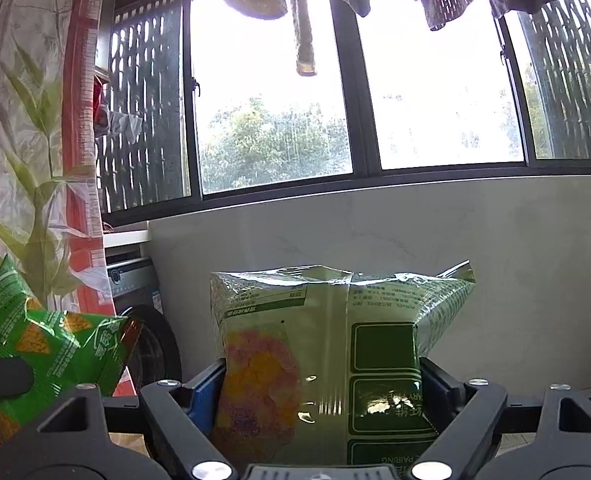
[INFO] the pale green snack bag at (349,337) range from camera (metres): 0.11
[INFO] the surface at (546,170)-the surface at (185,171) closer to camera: surface at (546,170)
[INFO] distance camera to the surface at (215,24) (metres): 1.54
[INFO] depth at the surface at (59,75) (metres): 0.66
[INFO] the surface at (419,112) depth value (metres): 1.45
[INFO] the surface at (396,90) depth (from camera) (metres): 1.45
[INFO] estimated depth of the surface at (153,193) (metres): 1.67
